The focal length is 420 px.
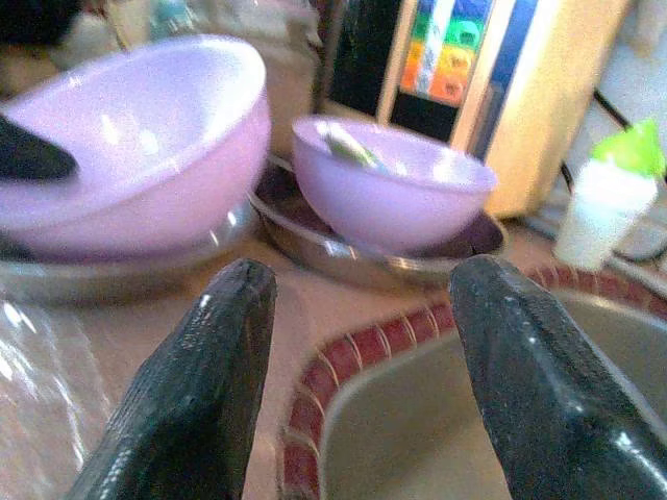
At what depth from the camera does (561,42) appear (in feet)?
0.966

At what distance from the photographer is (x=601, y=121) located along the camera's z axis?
1.305ft

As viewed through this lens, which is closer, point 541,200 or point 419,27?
point 419,27

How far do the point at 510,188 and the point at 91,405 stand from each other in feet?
1.055

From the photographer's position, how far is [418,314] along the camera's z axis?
234 millimetres

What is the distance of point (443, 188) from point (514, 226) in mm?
204

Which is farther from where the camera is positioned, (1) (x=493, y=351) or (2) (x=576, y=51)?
(2) (x=576, y=51)

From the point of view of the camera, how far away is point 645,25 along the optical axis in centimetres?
37.3

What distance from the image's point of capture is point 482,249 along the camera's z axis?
0.273 meters

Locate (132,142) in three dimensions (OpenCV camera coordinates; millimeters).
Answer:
(-117, -60, 246)

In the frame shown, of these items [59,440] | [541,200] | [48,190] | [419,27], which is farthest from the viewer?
[541,200]

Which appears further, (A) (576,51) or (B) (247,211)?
(A) (576,51)

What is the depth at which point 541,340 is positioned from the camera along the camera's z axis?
0.064 metres

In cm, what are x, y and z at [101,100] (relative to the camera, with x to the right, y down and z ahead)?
(-13.7, -8.6, 24.7)

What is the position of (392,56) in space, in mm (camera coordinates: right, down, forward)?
(54, -168, 373)

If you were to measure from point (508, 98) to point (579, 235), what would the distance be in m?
0.127

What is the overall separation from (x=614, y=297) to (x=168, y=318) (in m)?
0.327

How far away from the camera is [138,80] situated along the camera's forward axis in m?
0.250

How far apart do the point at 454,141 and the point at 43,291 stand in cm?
29.5

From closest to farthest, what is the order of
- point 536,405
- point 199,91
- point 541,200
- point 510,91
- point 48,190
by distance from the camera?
point 536,405 → point 48,190 → point 199,91 → point 510,91 → point 541,200

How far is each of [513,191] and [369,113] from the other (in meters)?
0.153

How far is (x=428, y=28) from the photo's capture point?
1.122 feet

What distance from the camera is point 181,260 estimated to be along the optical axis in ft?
0.577
